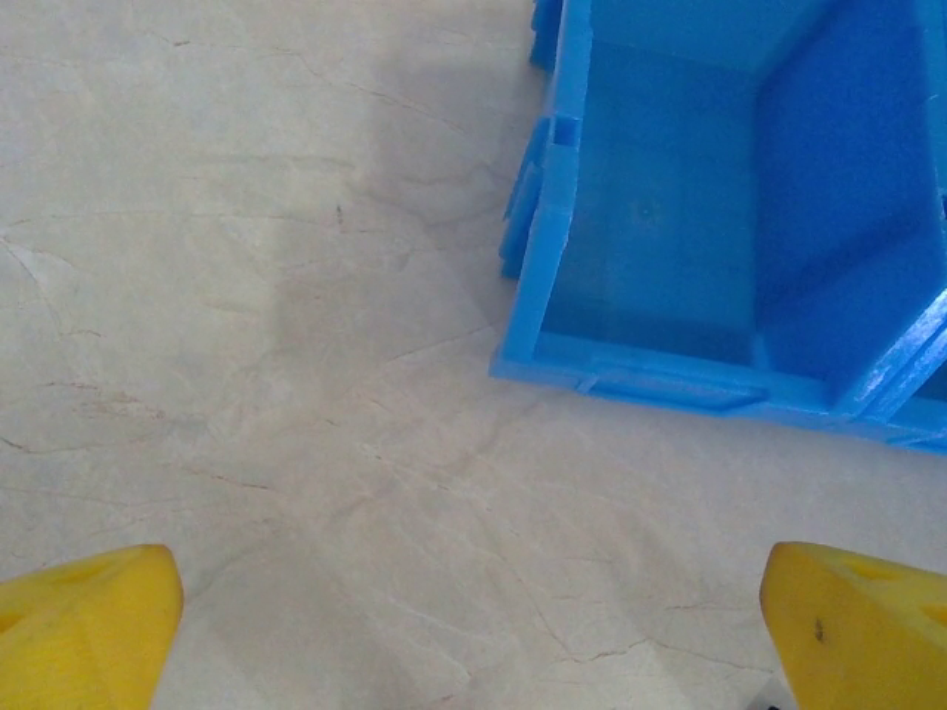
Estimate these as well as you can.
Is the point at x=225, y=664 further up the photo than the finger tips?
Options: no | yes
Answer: no
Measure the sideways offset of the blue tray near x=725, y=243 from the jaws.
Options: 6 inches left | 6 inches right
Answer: 6 inches right
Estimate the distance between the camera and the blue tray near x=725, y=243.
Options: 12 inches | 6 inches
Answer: 12 inches
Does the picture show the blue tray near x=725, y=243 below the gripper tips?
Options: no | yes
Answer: no
